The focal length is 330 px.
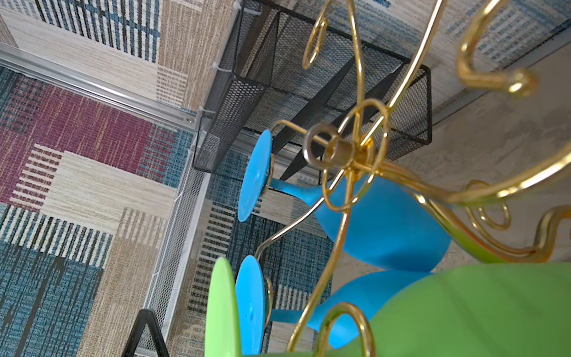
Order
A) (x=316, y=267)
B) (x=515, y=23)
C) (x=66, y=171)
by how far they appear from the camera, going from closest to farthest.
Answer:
(x=515, y=23)
(x=66, y=171)
(x=316, y=267)

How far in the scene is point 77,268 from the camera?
621 millimetres

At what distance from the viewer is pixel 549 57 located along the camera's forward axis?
1.609ft

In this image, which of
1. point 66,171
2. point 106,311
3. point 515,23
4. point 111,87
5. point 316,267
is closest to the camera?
point 515,23

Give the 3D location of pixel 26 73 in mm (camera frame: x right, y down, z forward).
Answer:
(-585, -220, 691)

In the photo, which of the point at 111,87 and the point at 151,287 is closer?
the point at 151,287

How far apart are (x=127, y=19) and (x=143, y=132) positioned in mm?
265

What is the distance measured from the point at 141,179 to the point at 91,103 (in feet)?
0.671

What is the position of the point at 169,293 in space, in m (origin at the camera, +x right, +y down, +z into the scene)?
(-0.235, 0.218, 0.623)

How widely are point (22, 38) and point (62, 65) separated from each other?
83 mm

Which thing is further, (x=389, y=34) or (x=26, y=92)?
(x=26, y=92)

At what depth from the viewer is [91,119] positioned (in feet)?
2.388

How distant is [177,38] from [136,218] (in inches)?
14.34

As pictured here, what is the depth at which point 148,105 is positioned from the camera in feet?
2.538

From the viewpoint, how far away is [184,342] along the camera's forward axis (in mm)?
672

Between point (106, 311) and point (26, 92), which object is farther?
point (26, 92)

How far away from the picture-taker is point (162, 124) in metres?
0.800

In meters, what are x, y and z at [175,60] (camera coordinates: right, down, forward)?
(-0.220, -0.213, 0.647)

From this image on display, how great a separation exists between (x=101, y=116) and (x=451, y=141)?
2.358 feet

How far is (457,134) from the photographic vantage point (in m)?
0.588

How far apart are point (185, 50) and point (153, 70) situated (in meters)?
0.109

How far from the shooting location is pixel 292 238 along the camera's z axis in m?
0.852

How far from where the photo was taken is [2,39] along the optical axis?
645 millimetres
